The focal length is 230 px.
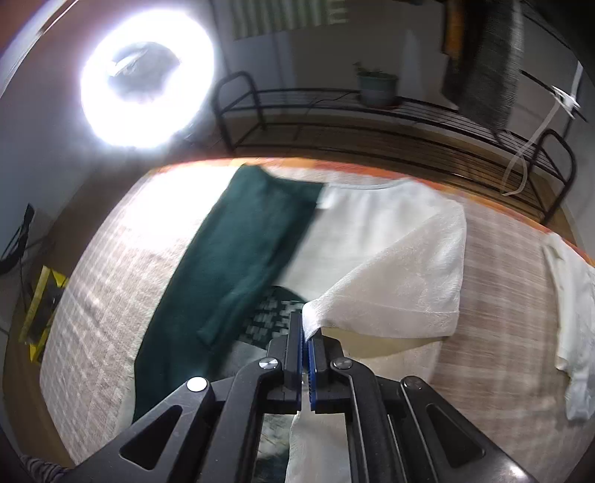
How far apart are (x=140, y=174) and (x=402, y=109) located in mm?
879

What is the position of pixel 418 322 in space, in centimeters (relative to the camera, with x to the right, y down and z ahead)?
(9.4, 5.1, 15.8)

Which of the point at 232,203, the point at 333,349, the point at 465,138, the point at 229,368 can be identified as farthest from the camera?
the point at 465,138

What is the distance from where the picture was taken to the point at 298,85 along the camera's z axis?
39.56 inches

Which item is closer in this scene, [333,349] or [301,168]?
[333,349]

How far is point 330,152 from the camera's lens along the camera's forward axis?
33.96 inches

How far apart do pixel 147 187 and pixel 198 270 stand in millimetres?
336

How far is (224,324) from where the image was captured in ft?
0.633

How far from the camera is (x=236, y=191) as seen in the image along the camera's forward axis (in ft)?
0.968

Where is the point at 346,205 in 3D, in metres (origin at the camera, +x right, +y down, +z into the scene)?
(0.055, -0.059, 0.260)

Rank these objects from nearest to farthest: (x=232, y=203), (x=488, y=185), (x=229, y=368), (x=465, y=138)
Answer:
1. (x=229, y=368)
2. (x=232, y=203)
3. (x=488, y=185)
4. (x=465, y=138)

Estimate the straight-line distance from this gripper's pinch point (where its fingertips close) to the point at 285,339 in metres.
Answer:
0.032

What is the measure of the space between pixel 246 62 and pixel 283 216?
1281mm

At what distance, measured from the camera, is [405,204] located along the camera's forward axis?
0.811ft

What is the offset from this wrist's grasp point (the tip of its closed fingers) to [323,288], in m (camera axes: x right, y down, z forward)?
(0.022, -0.007, 0.078)

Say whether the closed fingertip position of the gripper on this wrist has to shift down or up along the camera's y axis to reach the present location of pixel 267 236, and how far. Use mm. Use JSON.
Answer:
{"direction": "up", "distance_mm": 58}

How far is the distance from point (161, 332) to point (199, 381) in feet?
0.590

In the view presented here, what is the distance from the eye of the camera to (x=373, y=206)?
253 mm

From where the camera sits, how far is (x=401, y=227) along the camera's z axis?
0.232m

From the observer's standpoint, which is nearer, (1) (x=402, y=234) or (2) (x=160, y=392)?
(2) (x=160, y=392)

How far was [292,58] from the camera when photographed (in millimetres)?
870

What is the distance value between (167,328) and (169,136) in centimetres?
36.9

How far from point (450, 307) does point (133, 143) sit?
54.3cm

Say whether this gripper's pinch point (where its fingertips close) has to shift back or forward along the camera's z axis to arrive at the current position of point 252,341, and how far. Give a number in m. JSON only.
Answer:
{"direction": "forward", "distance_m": 0.060}

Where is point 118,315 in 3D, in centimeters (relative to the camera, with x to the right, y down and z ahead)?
(-24.8, 8.1, 23.7)

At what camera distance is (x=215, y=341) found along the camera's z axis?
0.186 metres

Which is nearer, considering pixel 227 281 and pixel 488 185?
pixel 227 281
